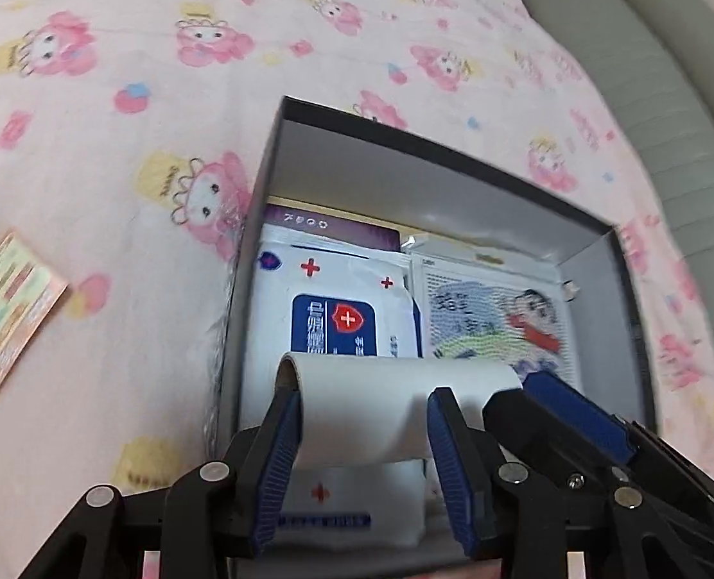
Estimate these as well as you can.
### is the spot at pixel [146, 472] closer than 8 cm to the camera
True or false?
False

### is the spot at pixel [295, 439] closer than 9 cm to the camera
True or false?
False

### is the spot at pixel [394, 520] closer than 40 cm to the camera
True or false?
True

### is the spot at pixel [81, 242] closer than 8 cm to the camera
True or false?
False

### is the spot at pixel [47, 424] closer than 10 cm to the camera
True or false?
False

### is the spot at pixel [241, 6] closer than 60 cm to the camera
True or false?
True

